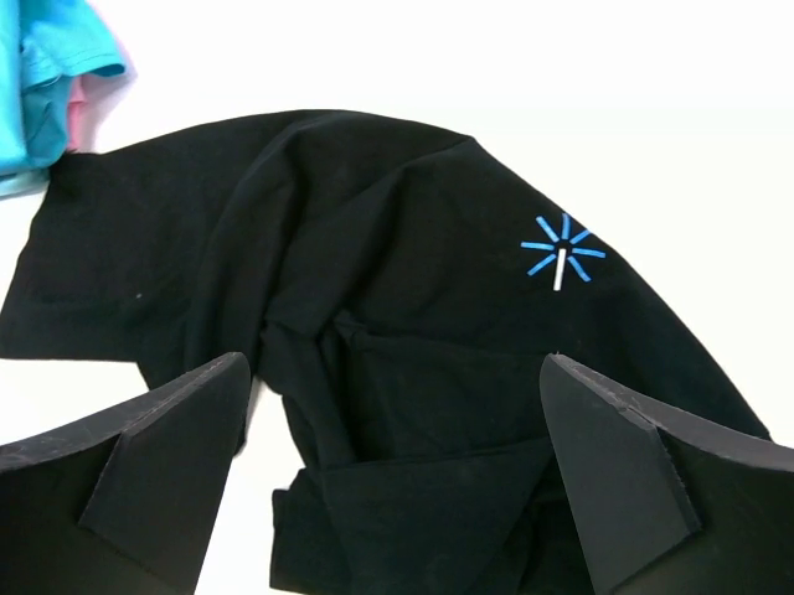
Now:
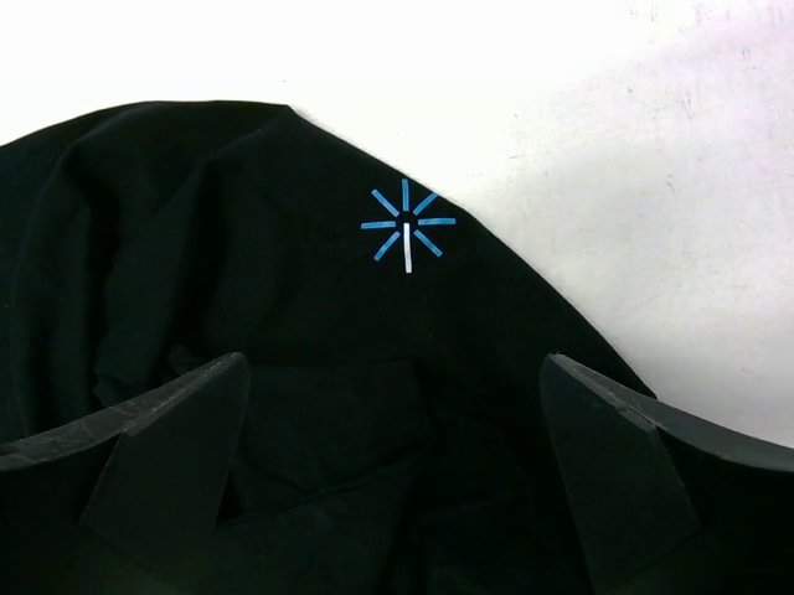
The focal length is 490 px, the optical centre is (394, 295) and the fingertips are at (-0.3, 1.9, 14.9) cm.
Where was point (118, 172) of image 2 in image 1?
[323, 161]
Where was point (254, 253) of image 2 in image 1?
[423, 248]
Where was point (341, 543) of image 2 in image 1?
[480, 497]
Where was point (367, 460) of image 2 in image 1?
[508, 434]
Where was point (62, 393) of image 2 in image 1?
[227, 333]
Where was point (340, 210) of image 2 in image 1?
[505, 227]
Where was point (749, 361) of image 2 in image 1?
out of view
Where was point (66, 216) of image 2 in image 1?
[275, 186]
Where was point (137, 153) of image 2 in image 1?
[342, 148]
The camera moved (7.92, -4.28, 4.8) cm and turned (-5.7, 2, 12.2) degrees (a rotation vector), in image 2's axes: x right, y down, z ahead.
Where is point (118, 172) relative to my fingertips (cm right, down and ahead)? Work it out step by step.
Same point in image 1: (323, 161)
Lens distortion: small
Corrected for the turn = (323, 161) rotated by (5.7, -2, -12.2) degrees = (270, 127)
Disparity in x = 270 - 118 = 152 px
Pixels from centre = 270 - 394 = -124 px
Depth = (focal length × move right - pixels from centre × move ahead) / disparity = (490 × 7.92 - (-124) × 4.8) / 152 = (3880.8 - (-595.2)) / 152 = 4476 / 152 = 29.4 cm
Right of the camera ≈ -16.7 cm
Down from the camera ≈ -7.5 cm
From the fingertips = (right, down, depth) - fingertips = (-16.7, -7.5, 29.4) - (-0.3, 1.9, 14.9) = (-16.4, -9.4, 14.5) cm
If I closed now, would that point be between the fingertips? no
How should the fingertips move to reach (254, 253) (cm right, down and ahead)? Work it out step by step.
Same point in image 1: (423, 248)
Lens distortion: small
Corrected for the turn = (423, 248) rotated by (5.7, -2, -12.2) degrees = (390, 195)
Disparity in x = 390 - 254 = 136 px
Pixels from centre = 390 - 394 = -4 px
Depth = (focal length × move right - pixels from centre × move ahead) / disparity = (490 × 7.92 - (-4) × 4.8) / 136 = (3880.8 - (-19.2)) / 136 = 3900 / 136 = 28.7 cm
Right of the camera = (x - centre x) × depth / focal length = (254 - 394) × 28.7 / 490 = -8.2 cm
Down from the camera = (y - centre y) × depth / focal length = (253 - 295) × 28.7 / 490 = -2.5 cm
From the fingertips = (right, down, depth) - fingertips = (-8.2, -2.5, 28.7) - (-0.3, 1.9, 14.9) = (-7.9, -4.4, 13.8) cm
If I closed now, would that point be between the fingertips? no
